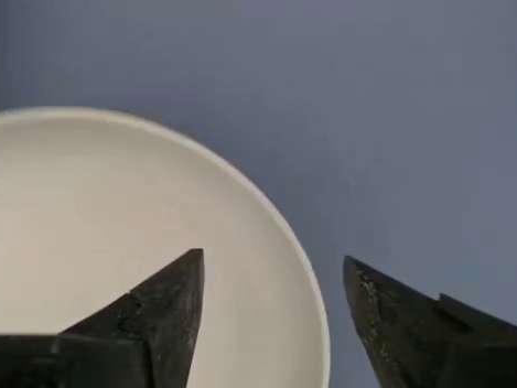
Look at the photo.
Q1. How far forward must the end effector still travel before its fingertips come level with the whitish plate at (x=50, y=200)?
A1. Approx. 4.9 centimetres.

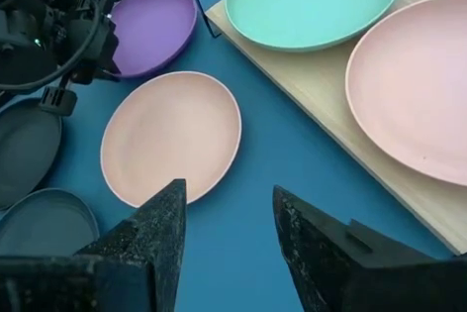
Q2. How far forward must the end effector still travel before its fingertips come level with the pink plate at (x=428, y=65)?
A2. Approx. 22.4 centimetres.

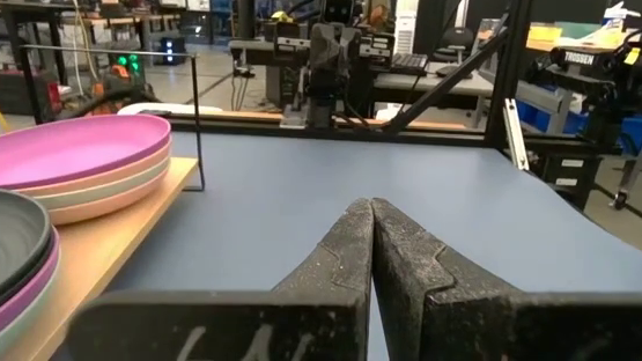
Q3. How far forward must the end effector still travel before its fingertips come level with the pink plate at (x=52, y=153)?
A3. Approx. 29.1 centimetres.

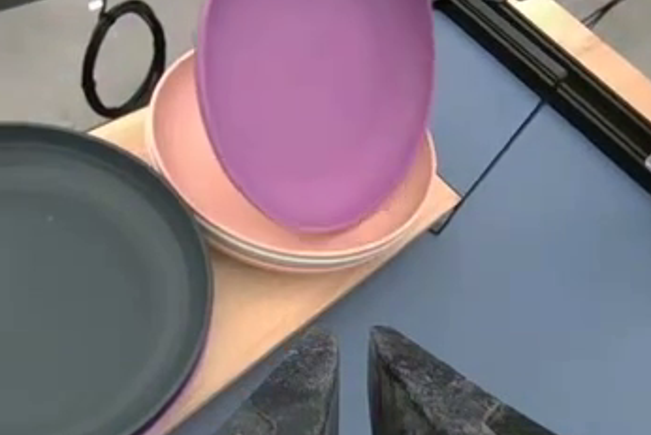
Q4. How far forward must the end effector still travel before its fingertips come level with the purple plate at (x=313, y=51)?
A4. Approx. 29.7 centimetres.

